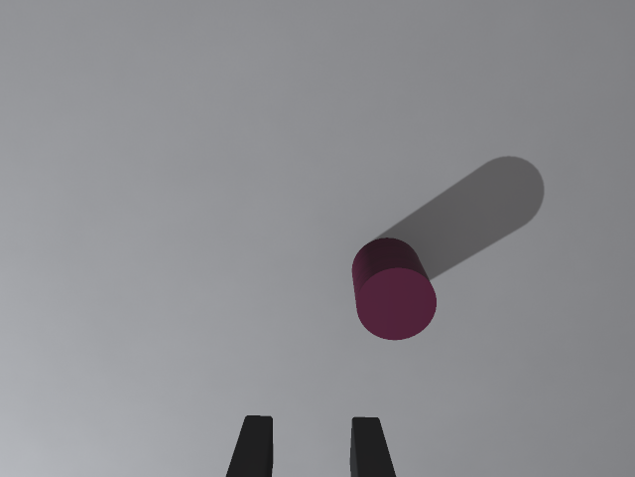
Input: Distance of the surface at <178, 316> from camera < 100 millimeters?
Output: No.
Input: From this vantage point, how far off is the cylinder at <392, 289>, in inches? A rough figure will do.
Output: 8 inches.
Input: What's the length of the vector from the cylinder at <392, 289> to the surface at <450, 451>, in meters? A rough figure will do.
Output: 0.13 meters.
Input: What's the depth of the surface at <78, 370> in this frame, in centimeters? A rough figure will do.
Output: 26 centimeters.
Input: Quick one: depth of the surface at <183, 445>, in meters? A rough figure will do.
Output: 0.28 meters.
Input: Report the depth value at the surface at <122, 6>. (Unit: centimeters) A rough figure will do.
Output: 21 centimeters.
